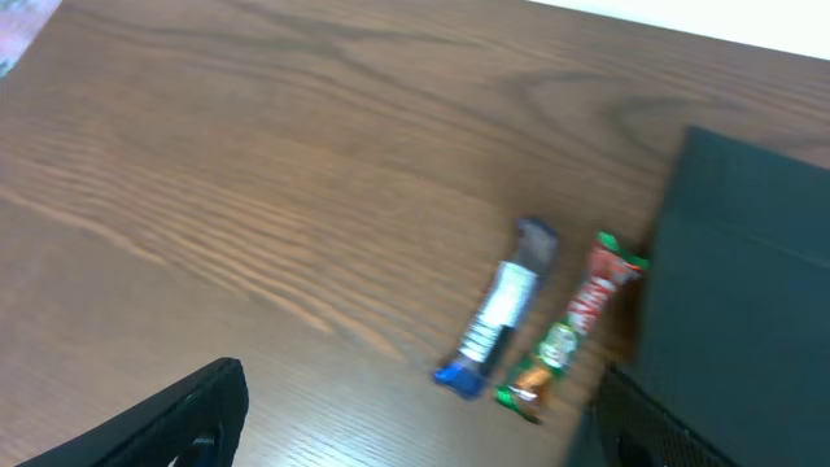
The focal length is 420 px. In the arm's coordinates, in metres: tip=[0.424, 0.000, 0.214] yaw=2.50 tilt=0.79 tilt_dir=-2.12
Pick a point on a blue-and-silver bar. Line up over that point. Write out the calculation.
Blue-and-silver bar: at (498, 311)
Where the gripper would land: (442, 379)
Offset right in the picture ≈ 0.039 m
Offset up in the picture ≈ 0.044 m
Picture right, in the arm's axes = (cos(yaw), sin(yaw)) = (cos(2.50), sin(2.50)) = (-0.801, 0.598)
Picture up, in the arm's axes = (-sin(yaw), cos(yaw)) = (-0.598, -0.801)
Move = offset right * picture right + offset up * picture up = 0.039 * (-0.801, 0.598) + 0.044 * (-0.598, -0.801) = (-0.058, -0.012) m
New position = tip + move = (0.424, 0.000) + (-0.058, -0.012) = (0.366, -0.012) m
Length of the move = sqrt((-0.058)^2 + (-0.012)^2) = 0.059 m
Lined up to begin with (within 0.02 m)? 0.059 >= 0.02, so no
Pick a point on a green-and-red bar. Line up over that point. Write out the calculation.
Green-and-red bar: at (571, 323)
Where the gripper would land: (442, 379)
Offset right in the picture ≈ 0.086 m
Offset up in the picture ≈ 0.035 m
Picture right, in the arm's axes = (cos(yaw), sin(yaw)) = (cos(2.50), sin(2.50)) = (-0.801, 0.598)
Picture up, in the arm's axes = (-sin(yaw), cos(yaw)) = (-0.598, -0.801)
Move = offset right * picture right + offset up * picture up = 0.086 * (-0.801, 0.598) + 0.035 * (-0.598, -0.801) = (-0.090, 0.023) m
New position = tip + move = (0.424, 0.000) + (-0.090, 0.023) = (0.334, 0.023) m
Length of the move = sqrt((-0.090)^2 + 0.023^2) = 0.093 m
Lined up to begin with (within 0.02 m)? 0.093 >= 0.02, so no
